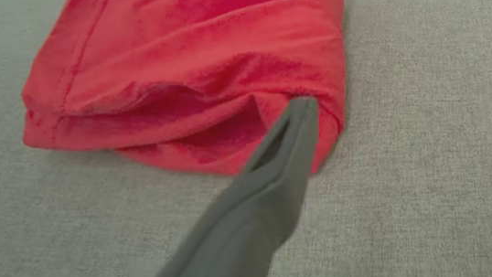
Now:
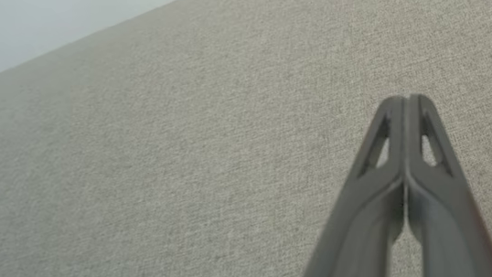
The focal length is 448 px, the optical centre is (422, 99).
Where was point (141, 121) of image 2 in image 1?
hidden
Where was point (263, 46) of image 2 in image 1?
hidden
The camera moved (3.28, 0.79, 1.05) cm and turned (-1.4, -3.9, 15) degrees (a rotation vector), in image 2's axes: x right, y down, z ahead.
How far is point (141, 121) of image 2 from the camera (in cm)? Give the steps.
Match in image 1: hidden, so can't triangulate
Depth by eye ~ 27.6 cm
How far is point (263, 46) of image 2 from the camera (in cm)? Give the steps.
Match in image 1: hidden, so can't triangulate
Depth by eye ~ 29.4 cm
